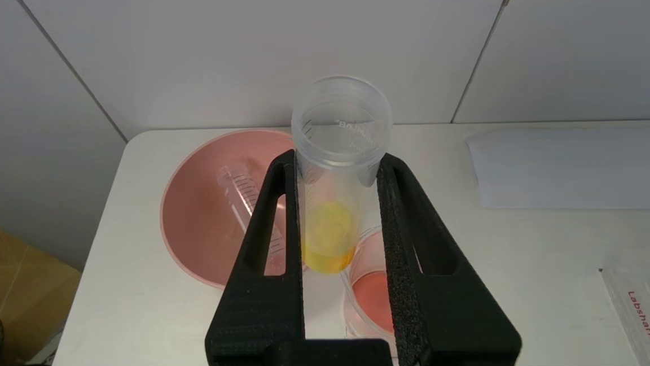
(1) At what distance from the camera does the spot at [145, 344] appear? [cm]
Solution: 31.4 centimetres
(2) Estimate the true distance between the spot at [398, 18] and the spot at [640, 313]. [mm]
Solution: 319 millimetres
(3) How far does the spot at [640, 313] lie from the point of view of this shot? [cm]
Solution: 31.6 centimetres
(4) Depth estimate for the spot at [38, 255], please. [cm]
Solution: 122.5 centimetres
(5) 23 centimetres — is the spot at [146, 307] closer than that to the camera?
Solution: No
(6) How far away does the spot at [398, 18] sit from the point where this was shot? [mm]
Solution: 314 millimetres
